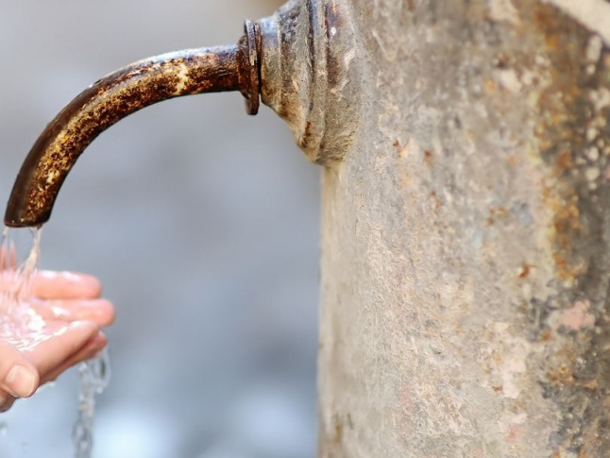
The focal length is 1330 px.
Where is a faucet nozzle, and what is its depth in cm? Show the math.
Pixel: (121, 106)
Opposite edges: (4, 219), (255, 32)
Size in pixels = √((255 - 4)² + (219 - 32)²) = 313 px
Actual size ≈ 16.5 cm
Depth = focal length × actual size / size in pixels = 1330 × 16.5 / 313 = 70.1 cm
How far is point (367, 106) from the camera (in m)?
0.648
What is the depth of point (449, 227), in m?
0.620
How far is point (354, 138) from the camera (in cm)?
66.8
